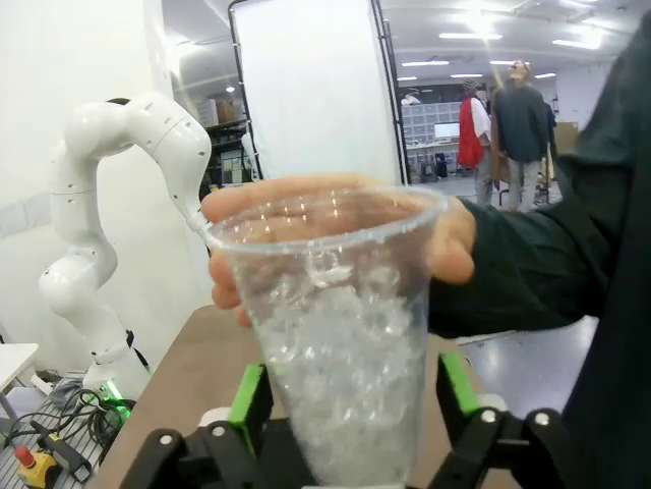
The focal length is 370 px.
[request] i need the depth for the spot at pixel x=212, y=83
A rough figure will do.
[reply] The depth is 5.2m.
[request] Taking the spot at pixel x=274, y=424 as the reference, how far behind it is the spot at pixel x=427, y=154 in depth? A rough figure will do.
[reply] My estimate is 5.8m.
[request] I'd like the distance from the camera to the spot at pixel x=544, y=76. A rough figure will do.
[reply] Roughly 5.8m from the viewpoint.
[request] Estimate the real-world distance between the spot at pixel x=212, y=83 and the spot at pixel x=514, y=31. A rough figure will do.
[reply] That's roughly 4.7m.
[request] Depth check: is the spot at pixel x=514, y=31 in front of the spot at pixel x=508, y=281 from the camera's point of view? True or false?
[reply] false
